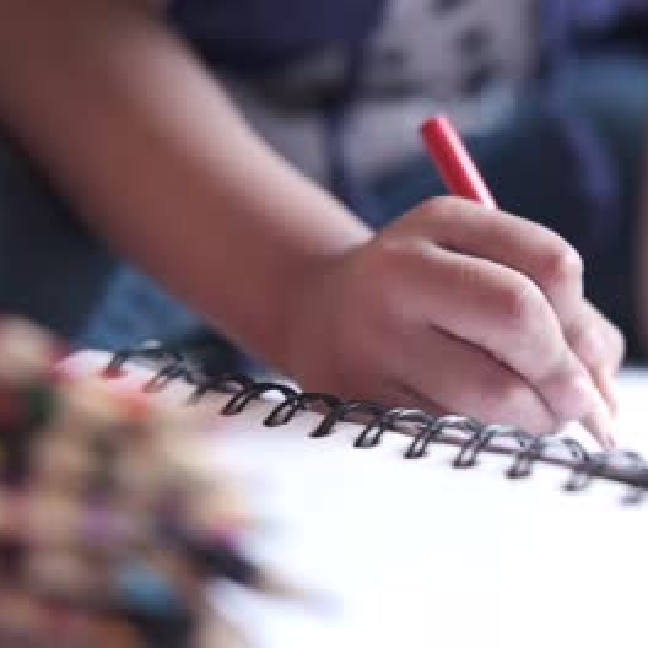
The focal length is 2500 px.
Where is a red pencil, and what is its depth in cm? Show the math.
Pixel: (479, 192)
Edges: (430, 119), (612, 445)
Apparent size = sqrt((612 - 430)**2 + (445 - 119)**2) = 373 px
True size ~ 9.3 cm
Depth = focal length * true size / apparent size = 2500 * 9.3 / 373 = 62.3 cm
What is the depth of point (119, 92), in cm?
65.7
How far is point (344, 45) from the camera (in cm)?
71.5
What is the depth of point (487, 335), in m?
0.57
